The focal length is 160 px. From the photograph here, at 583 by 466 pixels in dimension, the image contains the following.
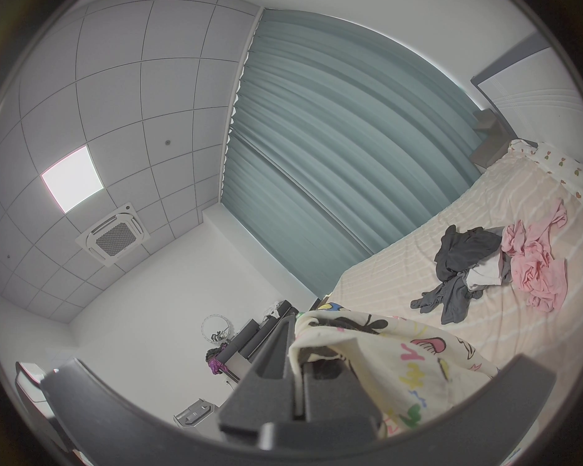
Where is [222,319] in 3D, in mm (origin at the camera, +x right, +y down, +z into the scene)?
(-1217, 1522, 2504)

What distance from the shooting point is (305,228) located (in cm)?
221.6

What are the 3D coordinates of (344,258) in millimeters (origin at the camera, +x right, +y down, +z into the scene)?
(705, 336, 2069)

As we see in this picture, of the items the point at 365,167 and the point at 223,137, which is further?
the point at 223,137

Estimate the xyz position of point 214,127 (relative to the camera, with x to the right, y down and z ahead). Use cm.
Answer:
(-108.3, -147.9, 188.4)

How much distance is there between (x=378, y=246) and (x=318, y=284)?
1436mm

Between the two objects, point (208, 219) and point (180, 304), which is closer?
point (180, 304)

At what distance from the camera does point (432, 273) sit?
0.61m

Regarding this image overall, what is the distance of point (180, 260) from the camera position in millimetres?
2728

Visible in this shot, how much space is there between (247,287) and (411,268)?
277.4 centimetres

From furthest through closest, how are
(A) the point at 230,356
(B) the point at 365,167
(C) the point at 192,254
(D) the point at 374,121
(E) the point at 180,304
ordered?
(C) the point at 192,254 > (E) the point at 180,304 > (A) the point at 230,356 > (B) the point at 365,167 > (D) the point at 374,121

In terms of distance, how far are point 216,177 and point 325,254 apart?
234.4 cm

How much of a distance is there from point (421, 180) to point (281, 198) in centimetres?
166.4

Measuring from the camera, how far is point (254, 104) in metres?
1.61

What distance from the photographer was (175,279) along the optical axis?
8.274ft

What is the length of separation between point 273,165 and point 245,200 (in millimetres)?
1011

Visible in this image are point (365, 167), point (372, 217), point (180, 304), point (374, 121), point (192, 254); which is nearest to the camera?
point (374, 121)

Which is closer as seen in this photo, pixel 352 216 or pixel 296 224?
pixel 352 216

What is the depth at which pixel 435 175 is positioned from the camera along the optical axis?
98.8 centimetres

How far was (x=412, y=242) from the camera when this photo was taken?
38.57 inches

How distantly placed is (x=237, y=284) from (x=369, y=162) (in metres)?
2.87

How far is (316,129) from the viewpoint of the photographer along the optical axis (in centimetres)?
139.9

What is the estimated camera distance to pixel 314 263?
2515mm
